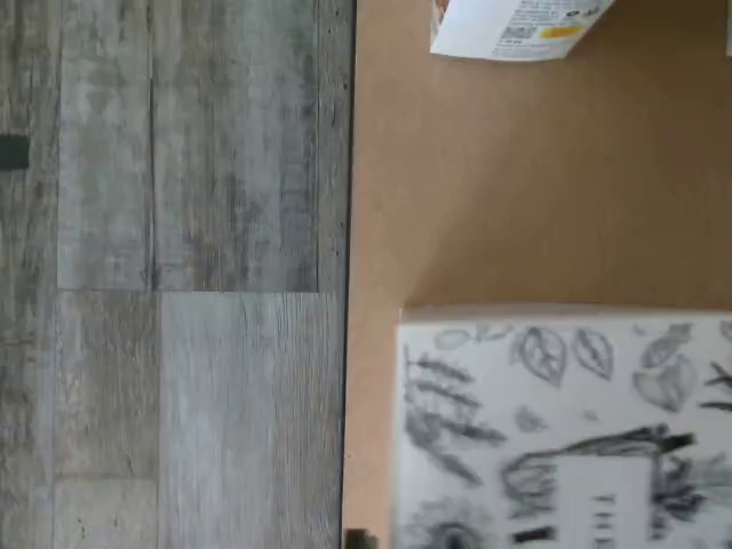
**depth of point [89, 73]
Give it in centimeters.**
36.2 cm

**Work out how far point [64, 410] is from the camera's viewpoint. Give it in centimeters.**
35.8 cm

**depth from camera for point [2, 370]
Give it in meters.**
0.358 m

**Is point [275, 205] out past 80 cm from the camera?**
no

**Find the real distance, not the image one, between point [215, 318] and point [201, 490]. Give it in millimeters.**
89 mm

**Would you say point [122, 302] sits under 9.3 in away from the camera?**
no

